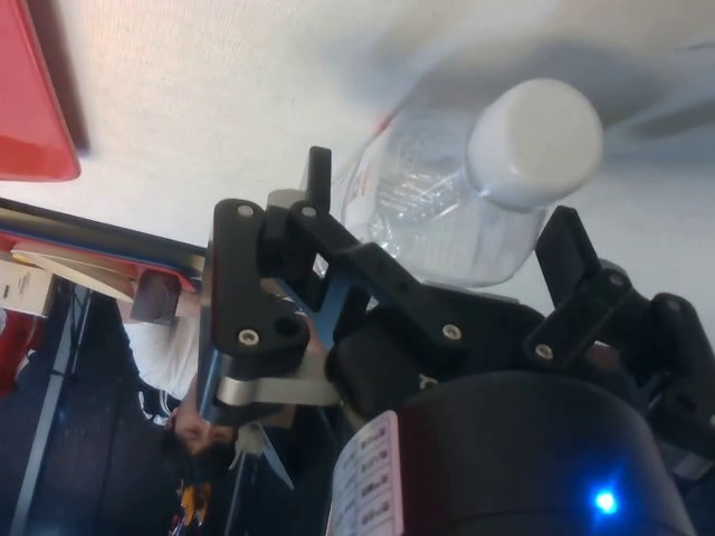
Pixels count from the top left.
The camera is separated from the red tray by 39.9 centimeters.
